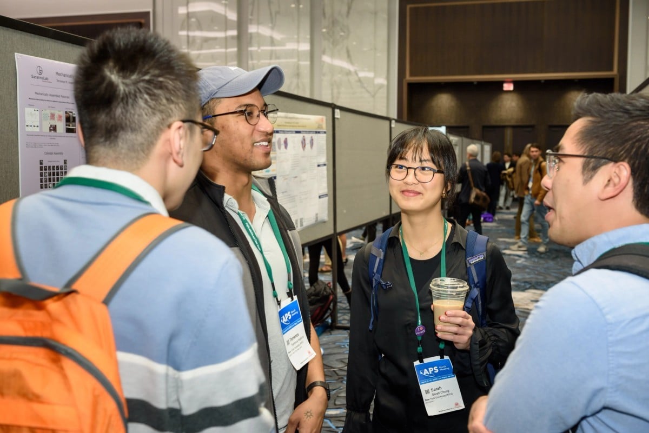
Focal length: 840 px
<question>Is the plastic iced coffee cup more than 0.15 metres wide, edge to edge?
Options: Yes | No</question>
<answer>No</answer>
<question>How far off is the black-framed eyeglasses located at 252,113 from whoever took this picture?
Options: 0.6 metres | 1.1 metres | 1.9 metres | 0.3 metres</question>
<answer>1.9 metres</answer>
